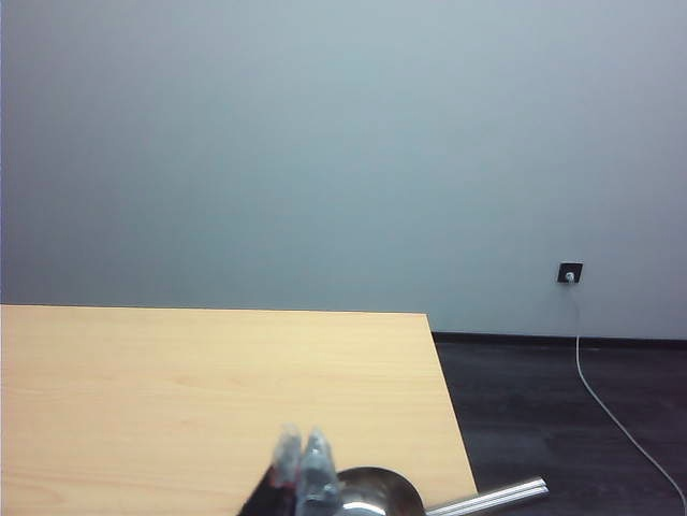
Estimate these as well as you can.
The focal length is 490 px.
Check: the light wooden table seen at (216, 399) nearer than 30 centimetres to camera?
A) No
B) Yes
A
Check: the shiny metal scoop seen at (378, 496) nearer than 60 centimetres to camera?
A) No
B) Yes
B
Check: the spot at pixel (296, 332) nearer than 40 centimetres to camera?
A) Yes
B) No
B
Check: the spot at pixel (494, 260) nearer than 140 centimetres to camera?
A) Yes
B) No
B
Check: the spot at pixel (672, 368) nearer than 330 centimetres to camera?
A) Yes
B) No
A
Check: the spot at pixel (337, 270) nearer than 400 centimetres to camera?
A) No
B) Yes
B
